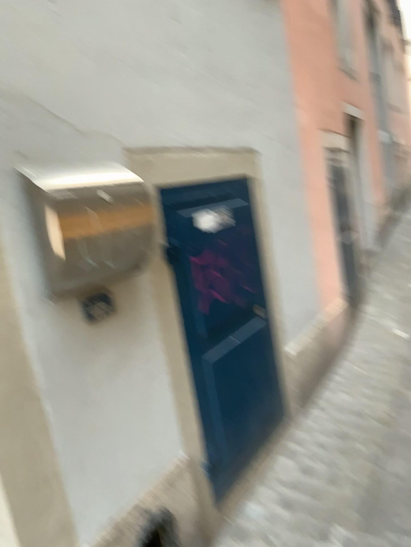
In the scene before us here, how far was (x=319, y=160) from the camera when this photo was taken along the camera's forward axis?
293 centimetres

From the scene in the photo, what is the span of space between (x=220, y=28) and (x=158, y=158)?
803 mm

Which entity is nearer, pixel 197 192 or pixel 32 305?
pixel 32 305

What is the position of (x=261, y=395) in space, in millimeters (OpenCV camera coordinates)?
(253, 571, 2121)

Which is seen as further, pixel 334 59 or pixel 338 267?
pixel 334 59

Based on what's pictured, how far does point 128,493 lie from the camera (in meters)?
1.40

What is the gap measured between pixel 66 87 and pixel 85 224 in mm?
419

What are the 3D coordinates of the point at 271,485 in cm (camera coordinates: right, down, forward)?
(29, 96, 206)

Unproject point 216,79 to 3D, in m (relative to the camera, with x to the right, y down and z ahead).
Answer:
(0.04, -0.82, 1.95)

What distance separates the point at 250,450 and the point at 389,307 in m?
2.51

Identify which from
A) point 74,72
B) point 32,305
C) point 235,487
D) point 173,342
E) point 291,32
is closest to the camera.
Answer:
point 32,305

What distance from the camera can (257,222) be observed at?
218 centimetres

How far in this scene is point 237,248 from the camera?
2.01m

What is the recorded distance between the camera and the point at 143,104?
155cm

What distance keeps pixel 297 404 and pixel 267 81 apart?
67.4 inches

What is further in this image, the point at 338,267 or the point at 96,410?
the point at 338,267

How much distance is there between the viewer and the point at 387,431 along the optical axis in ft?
7.70

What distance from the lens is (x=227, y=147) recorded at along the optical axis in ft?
6.54

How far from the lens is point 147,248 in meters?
1.47

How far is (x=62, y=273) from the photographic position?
119cm

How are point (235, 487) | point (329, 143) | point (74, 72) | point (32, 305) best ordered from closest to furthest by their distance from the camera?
point (32, 305) → point (74, 72) → point (235, 487) → point (329, 143)

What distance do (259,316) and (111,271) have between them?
1.02 meters

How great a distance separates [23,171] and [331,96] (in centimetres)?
279
